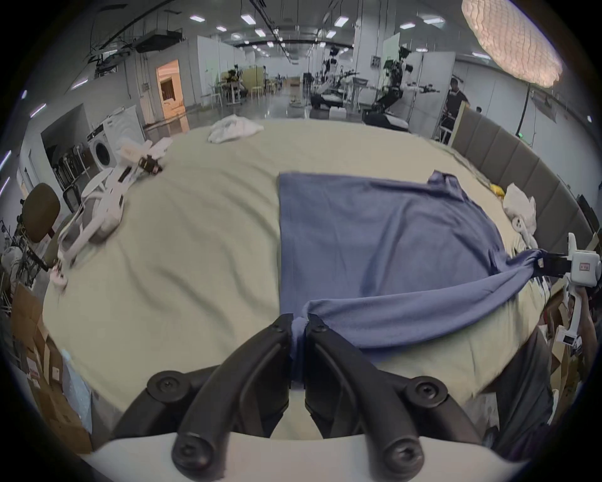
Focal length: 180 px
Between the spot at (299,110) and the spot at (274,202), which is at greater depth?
the spot at (299,110)
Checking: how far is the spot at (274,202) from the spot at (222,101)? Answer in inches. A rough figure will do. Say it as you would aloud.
two hundred forty-three inches
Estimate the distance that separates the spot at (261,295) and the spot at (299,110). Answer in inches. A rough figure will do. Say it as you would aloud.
one hundred sixty-four inches
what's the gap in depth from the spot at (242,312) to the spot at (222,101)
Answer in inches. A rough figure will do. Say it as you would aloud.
one hundred fifty-one inches
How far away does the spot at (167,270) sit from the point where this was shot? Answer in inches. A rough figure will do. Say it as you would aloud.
nine inches
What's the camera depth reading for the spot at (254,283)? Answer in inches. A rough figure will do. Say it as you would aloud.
nine inches
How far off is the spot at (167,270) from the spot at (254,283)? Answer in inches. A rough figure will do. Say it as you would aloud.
six inches
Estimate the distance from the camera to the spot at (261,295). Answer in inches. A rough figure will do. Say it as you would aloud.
nine inches
